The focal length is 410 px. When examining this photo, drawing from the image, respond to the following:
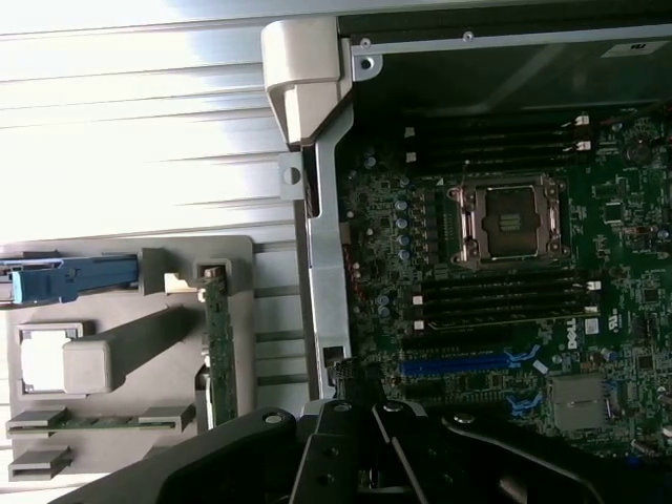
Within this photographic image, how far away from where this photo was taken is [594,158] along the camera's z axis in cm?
34.9

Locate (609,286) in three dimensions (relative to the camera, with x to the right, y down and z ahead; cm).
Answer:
(23.7, 2.5, 35.3)

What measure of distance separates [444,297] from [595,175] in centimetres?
16.7

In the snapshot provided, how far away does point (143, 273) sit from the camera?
32.2cm

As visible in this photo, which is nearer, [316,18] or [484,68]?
[316,18]

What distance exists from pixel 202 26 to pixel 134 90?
0.268 feet

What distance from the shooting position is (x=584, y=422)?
35.0cm

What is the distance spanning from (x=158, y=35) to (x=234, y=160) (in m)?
0.128

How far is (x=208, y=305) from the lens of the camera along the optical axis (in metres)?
0.284

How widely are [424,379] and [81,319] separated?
304 mm

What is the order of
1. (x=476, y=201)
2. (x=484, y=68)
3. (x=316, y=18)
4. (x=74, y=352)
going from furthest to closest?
1. (x=476, y=201)
2. (x=484, y=68)
3. (x=74, y=352)
4. (x=316, y=18)

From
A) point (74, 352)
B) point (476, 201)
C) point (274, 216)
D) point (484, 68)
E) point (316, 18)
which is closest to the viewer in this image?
point (316, 18)

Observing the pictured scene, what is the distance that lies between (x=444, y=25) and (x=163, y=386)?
1.142 ft

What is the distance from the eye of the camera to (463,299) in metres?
0.348

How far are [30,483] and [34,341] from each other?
13.9 cm

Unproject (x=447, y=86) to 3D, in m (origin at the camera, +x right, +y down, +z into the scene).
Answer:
(0.078, -0.118, 0.285)

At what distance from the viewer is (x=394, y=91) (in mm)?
277

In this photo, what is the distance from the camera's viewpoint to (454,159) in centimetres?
34.4

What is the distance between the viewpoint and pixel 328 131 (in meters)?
0.212

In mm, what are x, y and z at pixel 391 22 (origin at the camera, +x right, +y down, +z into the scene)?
(26, -111, 194)

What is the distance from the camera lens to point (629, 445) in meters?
0.358

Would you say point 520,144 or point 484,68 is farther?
point 520,144

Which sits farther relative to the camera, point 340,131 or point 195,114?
point 195,114
